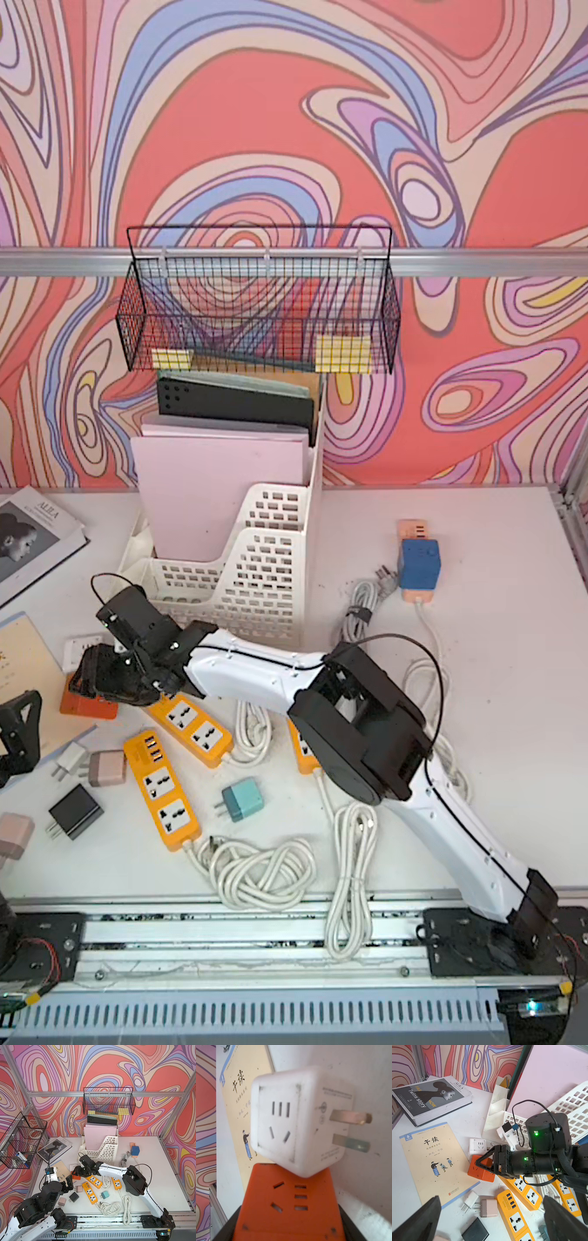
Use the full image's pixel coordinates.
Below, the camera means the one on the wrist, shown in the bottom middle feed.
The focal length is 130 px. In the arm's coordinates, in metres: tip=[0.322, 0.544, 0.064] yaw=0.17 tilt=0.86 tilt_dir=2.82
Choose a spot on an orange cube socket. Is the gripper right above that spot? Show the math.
Orange cube socket: pixel (290, 1202)
Where the gripper would land: (323, 1190)
Error right in the picture ≈ 0.014 m (as if seen from straight overhead; perspective puts the point's pixel left of the landing spot)
Error up in the picture ≈ 0.019 m (as if seen from straight overhead; perspective puts the point's pixel below the landing spot)
Picture right, in the arm's axes = (cos(yaw), sin(yaw)) = (cos(0.17), sin(0.17)) = (0.986, 0.169)
Picture up, in the arm's axes = (-sin(yaw), cos(yaw)) = (-0.169, 0.986)
Move = error right * picture right + error up * picture up = 0.014 * (0.986, 0.169) + 0.019 * (-0.169, 0.986) = (0.011, 0.021) m
Goal = tip + move = (0.322, 0.544) + (0.011, 0.021) = (0.333, 0.565) m
Length of the move = sqrt(0.011^2 + 0.021^2) = 0.024 m
Lined up (within 0.02 m)? 0.024 >= 0.02, so no
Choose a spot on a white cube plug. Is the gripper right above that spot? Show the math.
White cube plug: pixel (290, 1121)
Where the gripper would land: (323, 1190)
Error right in the picture ≈ 0.009 m (as if seen from straight overhead; perspective puts the point's pixel left of the landing spot)
Error up in the picture ≈ 0.060 m
Picture right, in the arm's axes = (cos(yaw), sin(yaw)) = (cos(0.17), sin(0.17)) = (0.986, 0.169)
Picture up, in the arm's axes = (-sin(yaw), cos(yaw)) = (-0.169, 0.986)
Move = error right * picture right + error up * picture up = 0.009 * (0.986, 0.169) + 0.060 * (-0.169, 0.986) = (-0.001, 0.061) m
Goal = tip + move = (0.322, 0.544) + (-0.001, 0.061) = (0.321, 0.605) m
Length of the move = sqrt((-0.001)^2 + 0.061^2) = 0.061 m
Lined up (within 0.02 m)? 0.061 >= 0.02, so no
